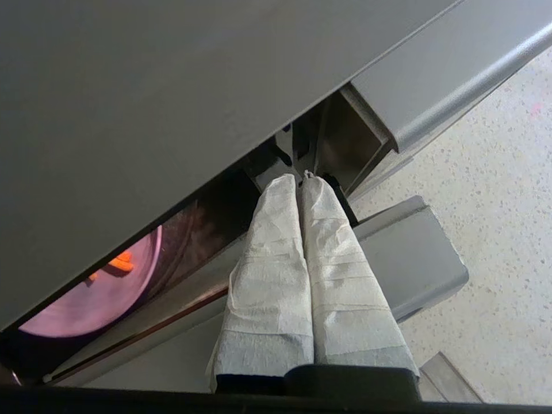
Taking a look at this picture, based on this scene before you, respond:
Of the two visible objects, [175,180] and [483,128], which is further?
[483,128]

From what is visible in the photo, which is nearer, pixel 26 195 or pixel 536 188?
pixel 26 195

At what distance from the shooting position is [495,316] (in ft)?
1.277

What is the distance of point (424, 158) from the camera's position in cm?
39.7

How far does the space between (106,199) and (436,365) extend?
1.290 ft

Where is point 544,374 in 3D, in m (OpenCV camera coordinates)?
(0.272, 0.170, 0.382)

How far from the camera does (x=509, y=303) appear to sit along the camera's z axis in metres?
0.389

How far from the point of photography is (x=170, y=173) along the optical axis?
0.369 feet

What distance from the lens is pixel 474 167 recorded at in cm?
39.0

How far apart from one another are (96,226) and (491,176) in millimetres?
396

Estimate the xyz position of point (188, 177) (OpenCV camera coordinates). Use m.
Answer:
(-0.027, -0.009, 0.113)

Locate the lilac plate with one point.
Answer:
(103,299)

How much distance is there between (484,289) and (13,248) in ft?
1.369

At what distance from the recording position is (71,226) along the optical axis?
0.340ft

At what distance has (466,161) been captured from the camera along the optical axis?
0.390 meters

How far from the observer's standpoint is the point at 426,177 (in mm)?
393

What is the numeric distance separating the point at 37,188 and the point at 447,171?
0.380 metres

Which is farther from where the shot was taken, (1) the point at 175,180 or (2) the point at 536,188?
(2) the point at 536,188
